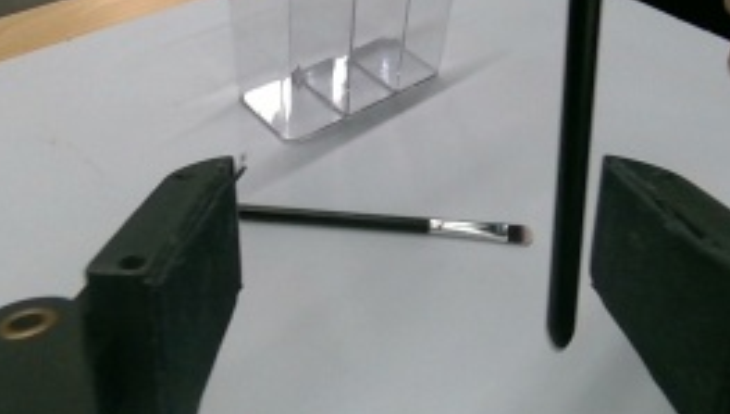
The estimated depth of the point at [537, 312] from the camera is 28.3 centimeters.
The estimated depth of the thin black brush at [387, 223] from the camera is 30.8 centimeters.
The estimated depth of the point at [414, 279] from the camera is 29.1 centimeters.
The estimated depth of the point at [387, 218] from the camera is 30.9 centimeters.
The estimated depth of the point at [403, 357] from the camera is 26.2 centimeters.
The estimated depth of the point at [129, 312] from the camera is 6.9 centimeters.
